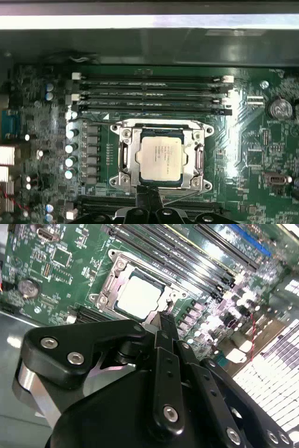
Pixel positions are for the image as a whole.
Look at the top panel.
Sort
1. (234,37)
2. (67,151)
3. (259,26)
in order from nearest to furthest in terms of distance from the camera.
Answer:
(259,26) → (234,37) → (67,151)

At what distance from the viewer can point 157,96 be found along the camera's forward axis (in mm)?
234

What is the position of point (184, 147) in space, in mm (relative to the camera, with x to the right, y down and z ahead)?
(33, 34, 230)

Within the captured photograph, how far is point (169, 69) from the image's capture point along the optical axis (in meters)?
0.233

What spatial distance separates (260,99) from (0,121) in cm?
26.0

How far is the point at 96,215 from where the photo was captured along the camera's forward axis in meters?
0.108

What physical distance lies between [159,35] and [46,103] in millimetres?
154

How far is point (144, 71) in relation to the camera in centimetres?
23.3

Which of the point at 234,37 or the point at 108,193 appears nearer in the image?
the point at 234,37

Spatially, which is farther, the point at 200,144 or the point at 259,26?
the point at 200,144

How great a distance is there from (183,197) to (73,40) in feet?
0.584

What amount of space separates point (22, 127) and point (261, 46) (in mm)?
231

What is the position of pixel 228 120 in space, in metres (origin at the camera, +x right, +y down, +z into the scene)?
(0.078, 0.008, 0.236)

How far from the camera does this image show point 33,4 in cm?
8.5

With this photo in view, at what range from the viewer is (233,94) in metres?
0.234

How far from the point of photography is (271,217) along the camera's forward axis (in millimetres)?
240

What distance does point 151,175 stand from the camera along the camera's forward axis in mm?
230
